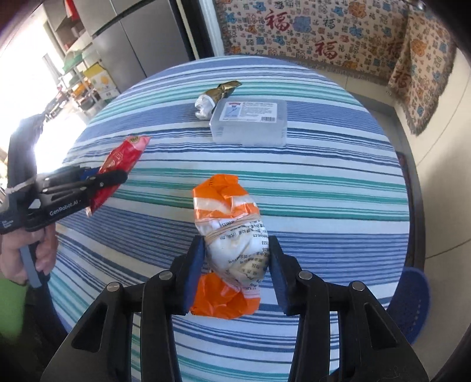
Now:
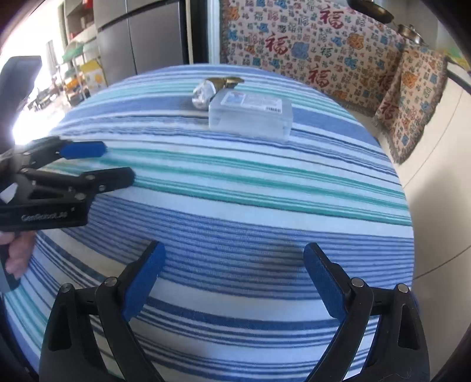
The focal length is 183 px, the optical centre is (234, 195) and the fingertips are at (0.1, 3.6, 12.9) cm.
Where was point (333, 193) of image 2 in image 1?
[326, 195]
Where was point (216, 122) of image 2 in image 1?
[219, 134]
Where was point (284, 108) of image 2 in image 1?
[279, 115]
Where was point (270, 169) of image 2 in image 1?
[267, 177]
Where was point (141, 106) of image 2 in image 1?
[151, 120]
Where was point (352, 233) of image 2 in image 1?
[341, 232]
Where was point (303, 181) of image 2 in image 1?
[297, 185]
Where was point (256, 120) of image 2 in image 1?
[254, 129]
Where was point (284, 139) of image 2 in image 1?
[282, 143]
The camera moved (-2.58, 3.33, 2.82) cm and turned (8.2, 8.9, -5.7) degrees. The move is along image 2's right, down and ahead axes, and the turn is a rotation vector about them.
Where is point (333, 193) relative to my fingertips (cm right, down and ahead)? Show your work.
In image 1: (326, 195)
Lens distortion: large, but it mostly cancels out here
Corrected for the turn = (326, 195) rotated by (-8.2, -8.9, 5.7) degrees = (292, 228)
Parallax in x = 292 - 333 = -41 px
Pixels from centre = 292 - 234 = 58 px
Depth = (focal length × move right - pixels from centre × move ahead) / parallax = (183 × (-2.58) - 58 × 2.82) / (-41) = (-472.14 - 163.56) / (-41) = -635.7 / (-41) = 15.5 cm
Right of the camera ≈ 9.4 cm
Down from the camera ≈ -0.2 cm
From the fingertips = (right, down, depth) - fingertips = (9.4, -0.2, 15.5) - (0.1, 3.6, 12.9) = (9.3, -3.8, 2.6) cm
Would closing now pinch that exact spot? no
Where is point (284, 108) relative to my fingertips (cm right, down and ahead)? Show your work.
In image 1: (279, 115)
Lens distortion: large, but it mostly cancels out here
Corrected for the turn = (279, 115) rotated by (-8.2, -8.9, 5.7) degrees = (254, 149)
Parallax in y = 149 - 108 = 41 px
Pixels from centre = 149 - 195 = -46 px
Depth = (focal length × move down - pixels from centre × move ahead) / parallax = (183 × 3.33 - (-46) × 2.82) / 41 = (609.39 - (-129.72)) / 41 = 739.11 / 41 = 18.0 cm
Right of the camera ≈ 5.6 cm
Down from the camera ≈ -9.6 cm
From the fingertips = (right, down, depth) - fingertips = (5.6, -9.6, 18.0) - (0.1, 3.6, 12.9) = (5.5, -13.2, 5.1) cm
Would closing now pinch that exact spot? no
